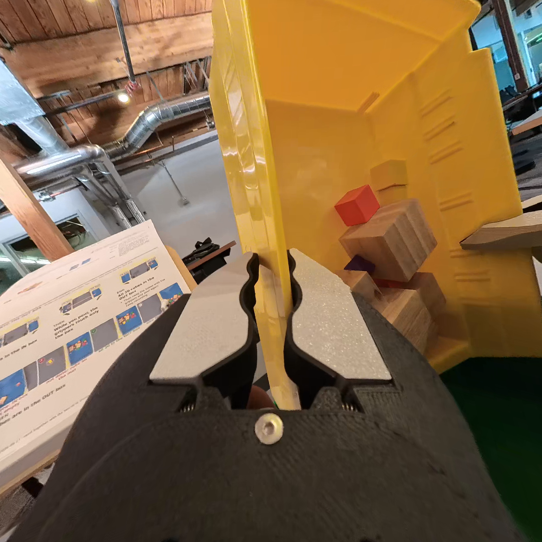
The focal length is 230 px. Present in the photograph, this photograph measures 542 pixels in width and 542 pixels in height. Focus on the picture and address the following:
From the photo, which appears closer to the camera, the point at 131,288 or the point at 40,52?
the point at 131,288

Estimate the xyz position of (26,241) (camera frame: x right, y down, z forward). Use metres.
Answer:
(-3.495, -0.421, 3.245)

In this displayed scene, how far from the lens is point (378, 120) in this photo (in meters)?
0.241

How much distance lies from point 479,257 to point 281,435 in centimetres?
23.8

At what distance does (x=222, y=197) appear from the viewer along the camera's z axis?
465.3 cm

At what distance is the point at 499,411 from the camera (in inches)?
8.15

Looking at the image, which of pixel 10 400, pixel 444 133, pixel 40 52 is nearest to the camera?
pixel 444 133

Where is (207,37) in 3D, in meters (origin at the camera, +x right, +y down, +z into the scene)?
(-0.758, -2.770, 2.696)

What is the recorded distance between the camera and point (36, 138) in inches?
84.04

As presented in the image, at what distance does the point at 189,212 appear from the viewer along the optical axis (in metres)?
4.415

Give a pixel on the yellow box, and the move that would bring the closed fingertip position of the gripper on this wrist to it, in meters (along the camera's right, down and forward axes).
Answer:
(328, 146), offset (0.056, -0.112, 0.080)

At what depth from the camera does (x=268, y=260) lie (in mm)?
122

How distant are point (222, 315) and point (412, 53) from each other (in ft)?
0.894

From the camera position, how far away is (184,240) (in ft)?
14.298

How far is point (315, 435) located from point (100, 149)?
3.396 metres

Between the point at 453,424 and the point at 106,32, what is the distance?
3792 mm

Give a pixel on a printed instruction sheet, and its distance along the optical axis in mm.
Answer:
[76, 308], 336 mm

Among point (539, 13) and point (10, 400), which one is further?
point (539, 13)

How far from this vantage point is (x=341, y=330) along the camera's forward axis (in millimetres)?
77
